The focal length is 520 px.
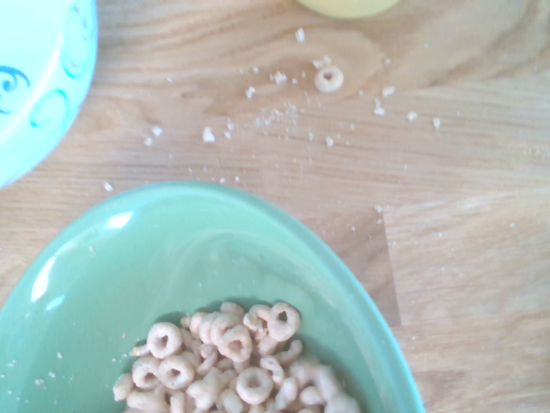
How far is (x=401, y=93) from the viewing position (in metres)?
0.224

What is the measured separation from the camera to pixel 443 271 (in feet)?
0.704

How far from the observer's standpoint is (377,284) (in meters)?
0.214

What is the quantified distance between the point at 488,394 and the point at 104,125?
192 millimetres

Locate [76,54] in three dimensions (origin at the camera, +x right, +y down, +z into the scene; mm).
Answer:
(-69, -51, 181)

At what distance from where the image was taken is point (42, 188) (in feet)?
0.725

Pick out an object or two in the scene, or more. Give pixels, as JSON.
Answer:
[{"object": "green bowl", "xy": [173, 259]}]

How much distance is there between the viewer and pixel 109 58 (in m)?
0.228

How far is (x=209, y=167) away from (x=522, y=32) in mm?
147

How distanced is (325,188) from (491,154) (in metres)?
0.071

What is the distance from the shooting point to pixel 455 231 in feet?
0.711

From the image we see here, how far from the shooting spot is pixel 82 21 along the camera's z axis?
0.181 metres

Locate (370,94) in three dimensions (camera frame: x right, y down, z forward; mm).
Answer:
(41, -46, 224)

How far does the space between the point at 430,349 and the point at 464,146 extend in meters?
0.085

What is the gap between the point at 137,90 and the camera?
8.88 inches
